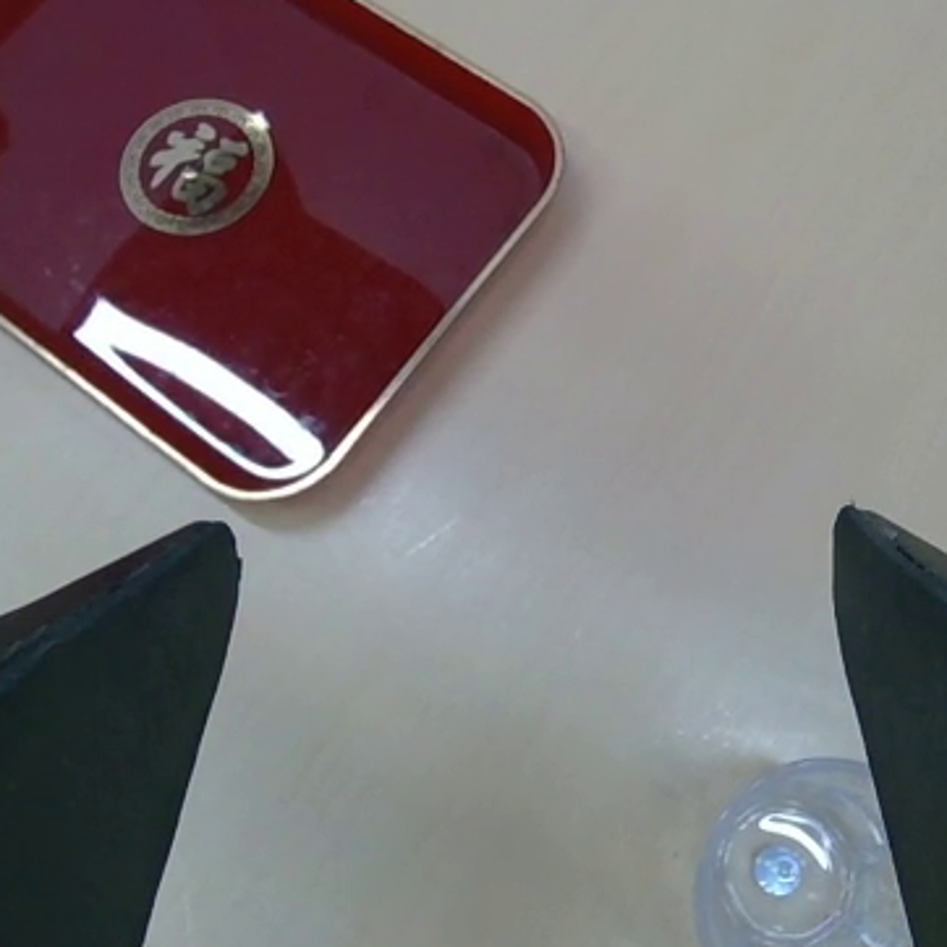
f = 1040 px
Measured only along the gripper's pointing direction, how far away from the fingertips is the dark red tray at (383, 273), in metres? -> 0.182
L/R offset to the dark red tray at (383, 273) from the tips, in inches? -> 2.2 to the left
